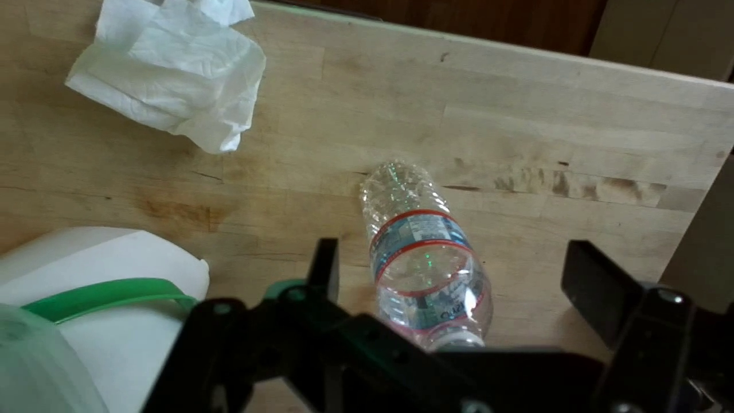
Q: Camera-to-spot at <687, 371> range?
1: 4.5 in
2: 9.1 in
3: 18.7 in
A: 1
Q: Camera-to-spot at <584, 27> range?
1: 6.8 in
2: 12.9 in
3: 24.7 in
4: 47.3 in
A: 4
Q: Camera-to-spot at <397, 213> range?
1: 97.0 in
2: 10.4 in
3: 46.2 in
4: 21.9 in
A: 2
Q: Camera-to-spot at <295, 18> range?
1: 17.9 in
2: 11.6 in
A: 2
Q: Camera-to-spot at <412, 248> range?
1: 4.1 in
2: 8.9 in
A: 2
